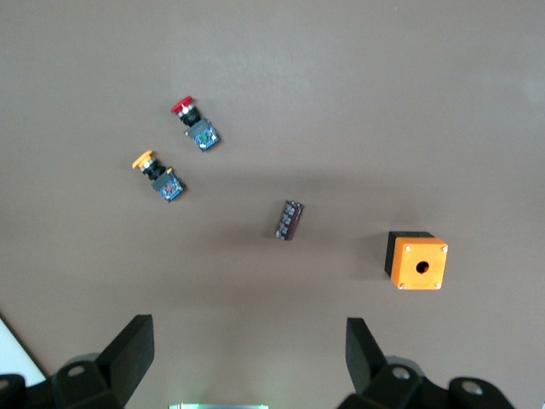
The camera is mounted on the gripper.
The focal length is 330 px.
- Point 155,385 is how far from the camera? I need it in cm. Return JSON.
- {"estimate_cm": 63.3}
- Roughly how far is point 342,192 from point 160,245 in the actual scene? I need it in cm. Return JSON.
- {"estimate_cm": 32.1}
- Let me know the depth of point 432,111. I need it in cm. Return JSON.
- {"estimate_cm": 52.1}
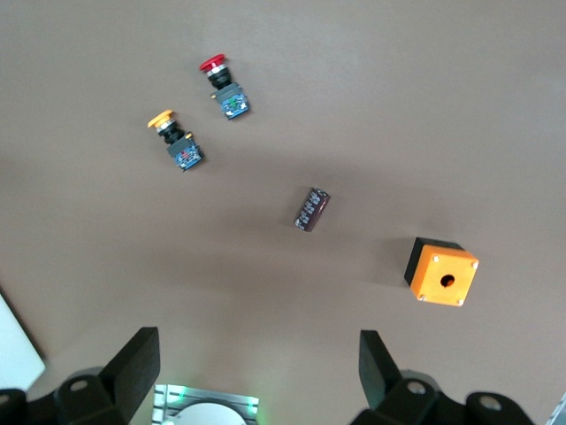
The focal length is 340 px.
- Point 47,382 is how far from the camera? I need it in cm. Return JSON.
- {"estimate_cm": 63.6}
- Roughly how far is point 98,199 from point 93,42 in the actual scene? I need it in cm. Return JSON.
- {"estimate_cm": 22.0}
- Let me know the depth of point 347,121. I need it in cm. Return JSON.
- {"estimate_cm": 48.7}
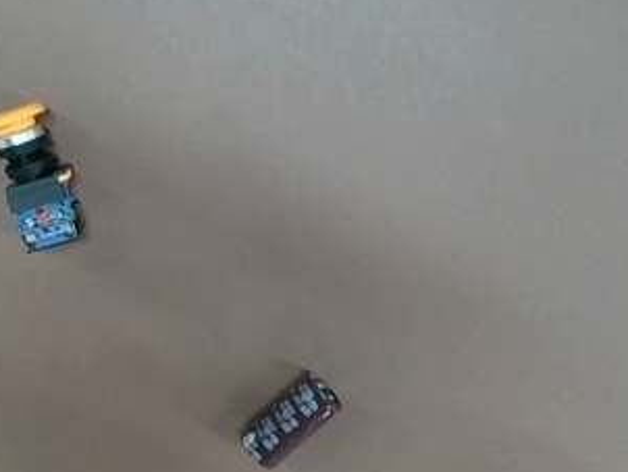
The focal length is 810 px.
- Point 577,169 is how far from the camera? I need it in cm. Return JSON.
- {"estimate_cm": 49.9}
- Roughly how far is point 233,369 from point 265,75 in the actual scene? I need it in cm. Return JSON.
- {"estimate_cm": 18.1}
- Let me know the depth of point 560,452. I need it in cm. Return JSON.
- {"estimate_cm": 54.0}
